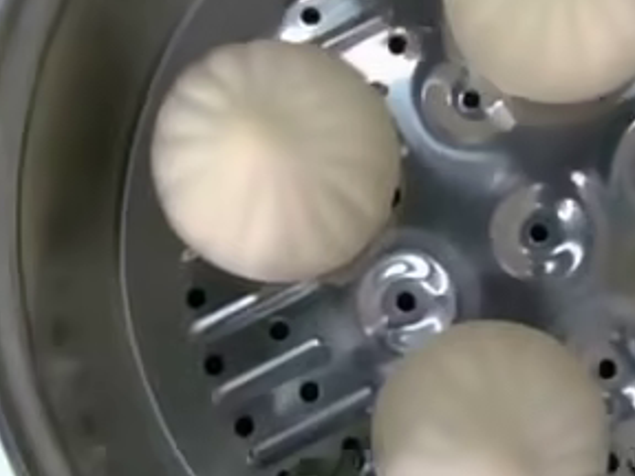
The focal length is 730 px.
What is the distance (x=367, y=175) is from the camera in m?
0.229

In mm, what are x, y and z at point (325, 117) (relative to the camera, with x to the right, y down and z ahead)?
(3, -35, 225)

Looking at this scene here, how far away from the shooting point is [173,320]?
252mm

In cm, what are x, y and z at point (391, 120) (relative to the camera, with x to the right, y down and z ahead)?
(2.5, -3.8, 24.2)

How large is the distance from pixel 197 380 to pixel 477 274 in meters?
0.099

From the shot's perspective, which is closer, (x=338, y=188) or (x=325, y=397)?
(x=338, y=188)

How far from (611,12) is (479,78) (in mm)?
51

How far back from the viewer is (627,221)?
24.2cm

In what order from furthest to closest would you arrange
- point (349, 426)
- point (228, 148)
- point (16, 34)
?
point (349, 426) > point (228, 148) > point (16, 34)

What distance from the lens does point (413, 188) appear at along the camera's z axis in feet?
0.834

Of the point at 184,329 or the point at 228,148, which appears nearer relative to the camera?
the point at 228,148

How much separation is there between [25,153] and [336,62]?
9.1 cm

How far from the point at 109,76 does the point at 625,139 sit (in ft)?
0.548

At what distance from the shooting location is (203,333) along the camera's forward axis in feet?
0.826

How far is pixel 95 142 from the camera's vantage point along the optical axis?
0.777 feet

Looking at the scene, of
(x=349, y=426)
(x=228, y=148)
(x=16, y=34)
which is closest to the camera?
(x=16, y=34)

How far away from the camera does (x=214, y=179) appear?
0.732 ft

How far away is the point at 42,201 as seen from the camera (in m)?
0.215

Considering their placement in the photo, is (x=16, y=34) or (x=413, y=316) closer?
(x=16, y=34)

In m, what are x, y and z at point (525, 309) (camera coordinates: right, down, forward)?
(0.072, 0.025, 0.244)

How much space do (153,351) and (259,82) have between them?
3.62 inches

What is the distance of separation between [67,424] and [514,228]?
5.87 inches

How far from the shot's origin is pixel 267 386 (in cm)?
24.9
